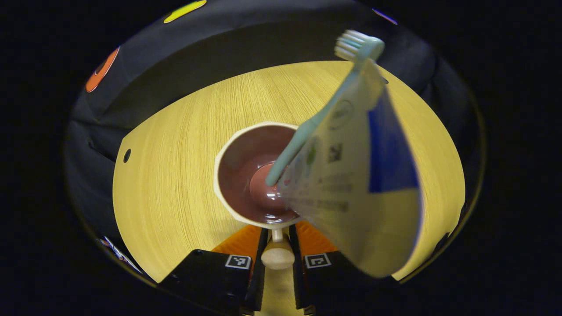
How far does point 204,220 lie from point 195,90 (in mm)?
333

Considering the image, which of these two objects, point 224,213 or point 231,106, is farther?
point 231,106

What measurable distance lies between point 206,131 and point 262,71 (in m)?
0.228

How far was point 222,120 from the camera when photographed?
0.255 metres

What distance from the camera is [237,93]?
28.9 cm

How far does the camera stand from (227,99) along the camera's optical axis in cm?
28.5

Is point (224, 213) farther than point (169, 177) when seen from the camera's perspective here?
No

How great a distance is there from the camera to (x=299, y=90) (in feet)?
0.871

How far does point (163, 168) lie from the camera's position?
224 millimetres

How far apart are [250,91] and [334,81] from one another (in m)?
0.209

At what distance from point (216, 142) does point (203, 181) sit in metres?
0.081

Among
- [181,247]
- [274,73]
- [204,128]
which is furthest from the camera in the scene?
[274,73]

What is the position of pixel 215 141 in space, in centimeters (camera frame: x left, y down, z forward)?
(11.3, -3.9, 23.3)

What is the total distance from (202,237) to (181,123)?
0.960ft

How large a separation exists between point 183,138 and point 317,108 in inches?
11.11

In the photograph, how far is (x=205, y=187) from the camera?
0.644 feet

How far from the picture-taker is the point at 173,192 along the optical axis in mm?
197

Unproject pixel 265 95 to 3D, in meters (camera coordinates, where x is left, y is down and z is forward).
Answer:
(0.029, -0.161, 0.273)

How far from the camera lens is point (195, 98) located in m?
0.297

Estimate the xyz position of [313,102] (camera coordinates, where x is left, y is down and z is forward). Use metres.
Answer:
(-0.067, -0.128, 0.243)

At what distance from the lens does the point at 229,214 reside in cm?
17.5

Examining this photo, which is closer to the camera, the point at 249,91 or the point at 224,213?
the point at 224,213

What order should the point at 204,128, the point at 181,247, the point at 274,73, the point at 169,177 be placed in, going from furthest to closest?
the point at 274,73, the point at 204,128, the point at 169,177, the point at 181,247
